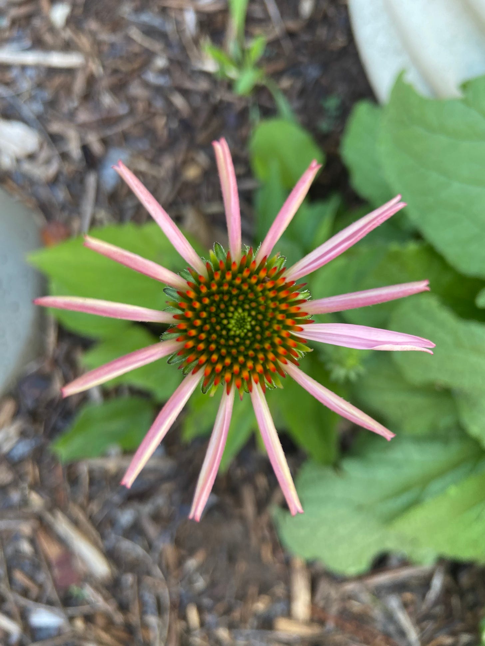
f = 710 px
How long is the narrow pink ray petal at pixel <105, 309> please? I need it in cm. 2.8 cm
Give the depth of the flower head at pixel <242, 323> relative to the camera. I need it in cm. 16.4 cm
The flower head at pixel <242, 323> — how wide is it in reality? I need it in cm. 8.5 cm
